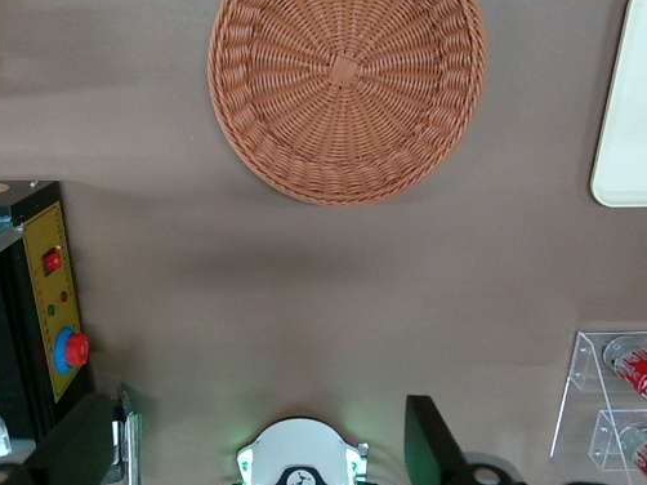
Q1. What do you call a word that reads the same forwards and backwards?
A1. A palindrome

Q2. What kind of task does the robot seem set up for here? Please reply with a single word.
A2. Manipulation

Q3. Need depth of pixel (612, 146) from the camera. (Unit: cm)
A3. 63.3 cm

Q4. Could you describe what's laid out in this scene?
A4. A round woven item and part of a white tray sit on a plain greyish-brown surface. A black device with a yellow control panel is at the left, and a clear holder with red-labelled bottles or cans is at the right. Parts of a robot gripper, including a white housing with green lights, show along the bottom.

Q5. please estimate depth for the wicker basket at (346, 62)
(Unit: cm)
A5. 57.0 cm

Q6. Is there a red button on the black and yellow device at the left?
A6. Yes, a red button sits on its yellow panel.

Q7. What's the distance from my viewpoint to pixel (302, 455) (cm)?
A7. 67.9 cm

